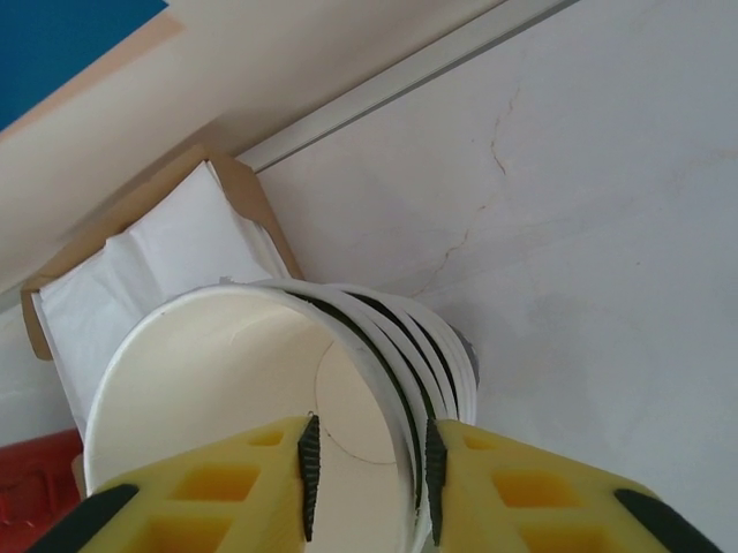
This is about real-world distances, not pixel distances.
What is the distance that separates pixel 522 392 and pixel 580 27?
0.231 meters

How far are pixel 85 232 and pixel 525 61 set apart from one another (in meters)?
0.346

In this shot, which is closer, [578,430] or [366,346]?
[366,346]

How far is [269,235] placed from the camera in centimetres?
32.0

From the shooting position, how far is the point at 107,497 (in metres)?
0.062

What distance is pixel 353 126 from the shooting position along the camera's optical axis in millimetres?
331

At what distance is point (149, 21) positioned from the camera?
0.238 meters

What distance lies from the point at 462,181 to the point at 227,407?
0.214 meters

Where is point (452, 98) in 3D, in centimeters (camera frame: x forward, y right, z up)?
(30.6, 5.8, 12.1)

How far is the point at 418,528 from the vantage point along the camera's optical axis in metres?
0.095

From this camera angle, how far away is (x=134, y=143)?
327 mm

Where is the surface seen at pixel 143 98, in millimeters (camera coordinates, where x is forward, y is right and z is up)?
(289, -143, 115)

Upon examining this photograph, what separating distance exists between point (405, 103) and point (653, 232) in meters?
0.178

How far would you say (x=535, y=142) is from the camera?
0.286 metres

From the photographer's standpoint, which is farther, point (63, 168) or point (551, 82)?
point (63, 168)

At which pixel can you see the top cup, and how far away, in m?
(206, 381), 0.142 m

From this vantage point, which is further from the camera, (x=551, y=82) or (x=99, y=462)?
(x=551, y=82)

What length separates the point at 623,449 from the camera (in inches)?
10.01
